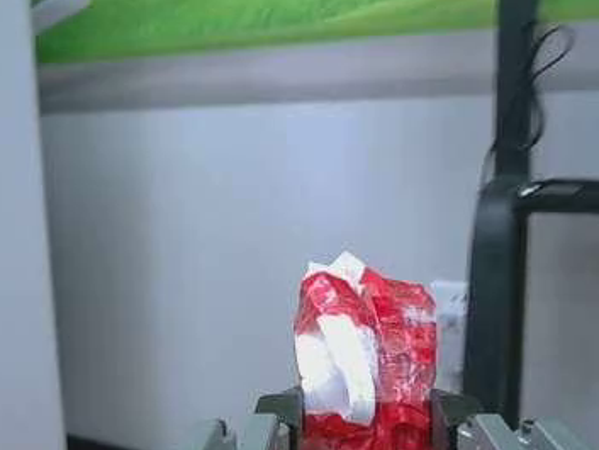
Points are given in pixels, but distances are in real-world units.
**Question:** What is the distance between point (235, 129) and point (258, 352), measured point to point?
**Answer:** 36.2 centimetres

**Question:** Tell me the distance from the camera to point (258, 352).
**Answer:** 109.3 centimetres

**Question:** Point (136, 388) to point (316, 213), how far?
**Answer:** 50.6 centimetres

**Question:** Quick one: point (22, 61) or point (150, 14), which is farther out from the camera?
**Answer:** point (150, 14)

